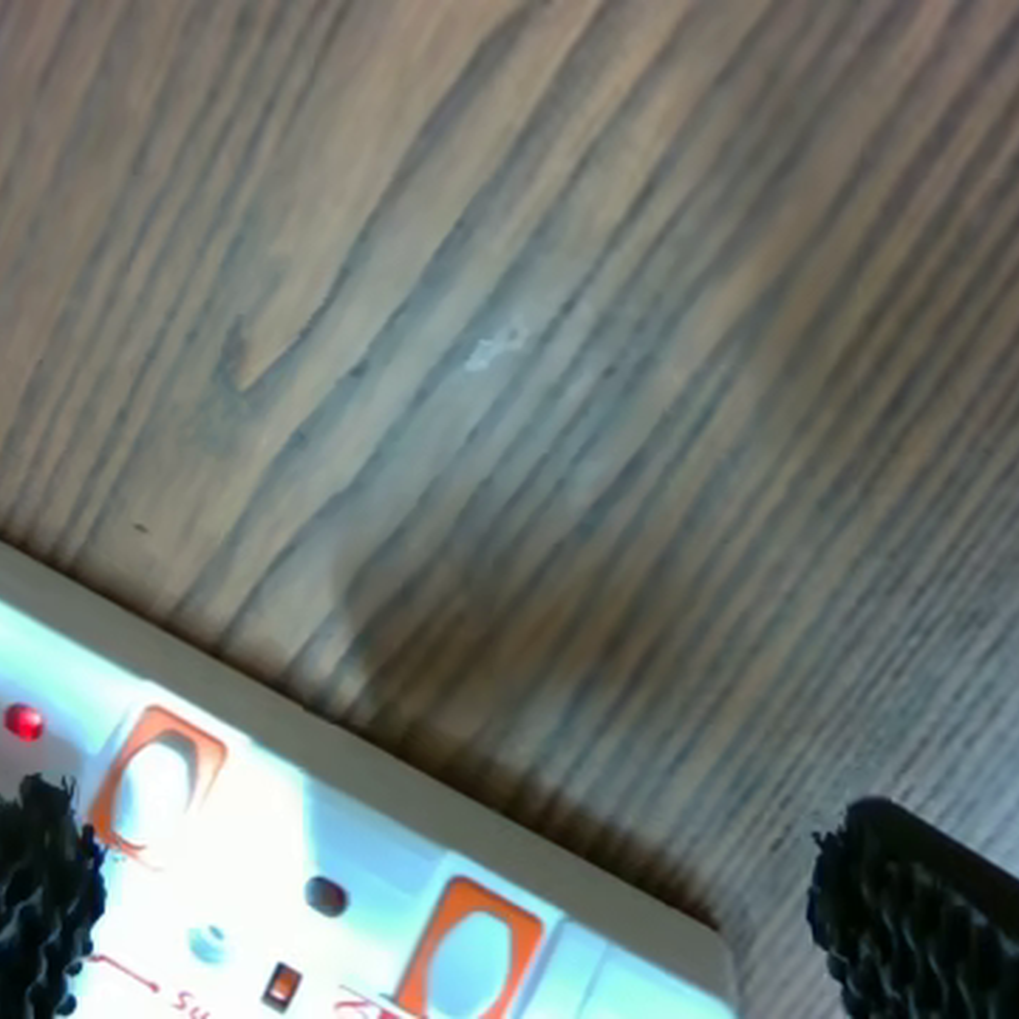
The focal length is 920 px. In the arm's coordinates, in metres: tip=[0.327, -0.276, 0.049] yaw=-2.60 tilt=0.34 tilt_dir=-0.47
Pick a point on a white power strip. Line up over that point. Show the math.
White power strip: pixel (329, 893)
Going straight down, the gripper lands at: (539, 673)
Error right in the picture ≈ -0.027 m
Error up in the picture ≈ -0.028 m
Picture right, in the arm's axes = (cos(yaw), sin(yaw)) = (cos(-2.60), sin(-2.60)) = (-0.857, -0.516)
Picture up, in the arm's axes = (-sin(yaw), cos(yaw)) = (0.516, -0.857)
Move = error right * picture right + error up * picture up = -0.027 * (-0.857, -0.516) + (-0.028) * (0.516, -0.857) = (0.009, 0.038) m
Target = tip + move = (0.327, -0.276) + (0.009, 0.038) = (0.336, -0.238) m
Length of the move = sqrt(0.009^2 + 0.038^2) = 0.039 m
Lined up to begin with (within 0.02 m)? 0.039 >= 0.02, so no
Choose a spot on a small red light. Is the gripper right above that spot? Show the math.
Small red light: pixel (21, 717)
Going straight down, the gripper lands at: (539, 673)
Error right in the picture ≈ -0.078 m
Error up in the picture ≈ -0.006 m
Picture right, in the arm's axes = (cos(yaw), sin(yaw)) = (cos(-2.60), sin(-2.60)) = (-0.857, -0.516)
Picture up, in the arm's axes = (-sin(yaw), cos(yaw)) = (0.516, -0.857)
Move = error right * picture right + error up * picture up = -0.078 * (-0.857, -0.516) + (-0.006) * (0.516, -0.857) = (0.064, 0.045) m
Target = tip + move = (0.327, -0.276) + (0.064, 0.045) = (0.391, -0.231) m
Length of the move = sqrt(0.064^2 + 0.045^2) = 0.078 m
Lined up (within 0.02 m)? 0.078 >= 0.02, so no
